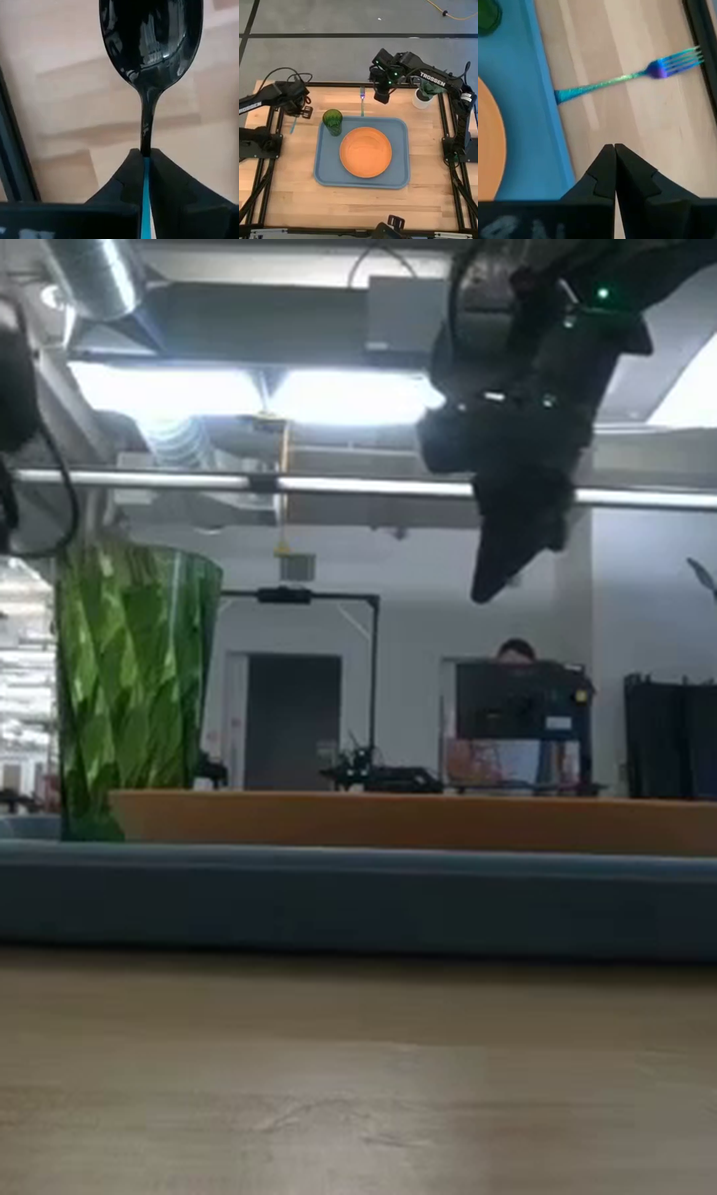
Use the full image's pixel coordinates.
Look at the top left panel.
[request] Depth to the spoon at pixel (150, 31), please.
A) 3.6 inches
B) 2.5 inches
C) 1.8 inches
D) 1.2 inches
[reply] A) 3.6 inches
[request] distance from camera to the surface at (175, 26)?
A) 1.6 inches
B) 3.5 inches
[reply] B) 3.5 inches
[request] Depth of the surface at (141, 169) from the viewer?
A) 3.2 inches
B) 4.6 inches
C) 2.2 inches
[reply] A) 3.2 inches
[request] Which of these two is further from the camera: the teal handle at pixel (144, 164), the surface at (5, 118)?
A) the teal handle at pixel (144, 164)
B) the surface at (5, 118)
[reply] B) the surface at (5, 118)
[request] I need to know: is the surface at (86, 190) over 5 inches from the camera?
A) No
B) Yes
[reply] B) Yes
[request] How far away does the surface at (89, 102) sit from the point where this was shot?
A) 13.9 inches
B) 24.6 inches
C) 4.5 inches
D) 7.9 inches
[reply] D) 7.9 inches
